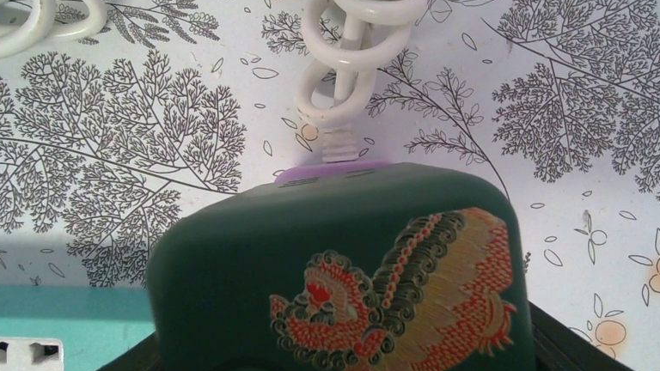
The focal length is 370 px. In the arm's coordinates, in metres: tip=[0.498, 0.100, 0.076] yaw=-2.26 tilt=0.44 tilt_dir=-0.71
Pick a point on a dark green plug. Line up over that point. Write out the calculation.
Dark green plug: pixel (351, 268)
Going straight down, the gripper lands at: (363, 308)
Error right in the image ≈ -0.002 m
Error up in the image ≈ 0.019 m
Image right, in the arm's axes = (cos(yaw), sin(yaw)) = (cos(-2.26), sin(-2.26)) = (-0.636, -0.772)
Image up, in the arm's axes = (-sin(yaw), cos(yaw)) = (0.772, -0.636)
Move = error right × image right + error up × image up = -0.002 × (-0.636, -0.772) + 0.019 × (0.772, -0.636) = (0.016, -0.011) m
New position = tip + move = (0.498, 0.100) + (0.016, -0.011) = (0.514, 0.089) m
Distance to move = √(0.016² + (-0.011)²) = 0.019 m
Lined up already (within 0.02 m)? 0.019 < 0.02, so yes
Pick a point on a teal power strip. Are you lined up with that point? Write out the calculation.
Teal power strip: pixel (58, 319)
Going straight down, the gripper lands at: (363, 308)
Error right in the image ≈ -0.113 m
Error up in the image ≈ -0.017 m
Image right, in the arm's axes = (cos(yaw), sin(yaw)) = (cos(-2.26), sin(-2.26)) = (-0.636, -0.772)
Image up, in the arm's axes = (-sin(yaw), cos(yaw)) = (0.772, -0.636)
Move = error right × image right + error up × image up = -0.113 × (-0.636, -0.772) + (-0.017) × (0.772, -0.636) = (0.059, 0.098) m
New position = tip + move = (0.498, 0.100) + (0.059, 0.098) = (0.557, 0.198) m
Distance to move = √(0.059² + 0.098²) = 0.114 m
Lined up (within 0.02 m)? 0.114 ≥ 0.02, so no
